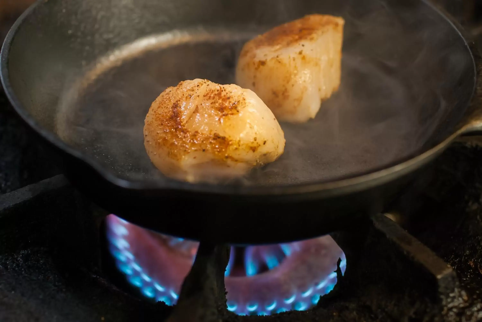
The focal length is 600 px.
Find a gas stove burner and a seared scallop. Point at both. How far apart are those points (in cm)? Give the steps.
Gas stove burner: at (243, 269), depth ~ 22.8 cm
Seared scallop: at (210, 131), depth ~ 19.7 cm
Offset across the image ~ 5.2 cm
Depth offset = 22.8 - 19.7 = 3.1 cm
Distance = sqrt(offset across the image**2 + depth offset**2) = sqrt(5.2**2 + 3.1**2) = 6.1 cm
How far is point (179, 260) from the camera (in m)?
0.228
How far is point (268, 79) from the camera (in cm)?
23.2
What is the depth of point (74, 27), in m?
0.261
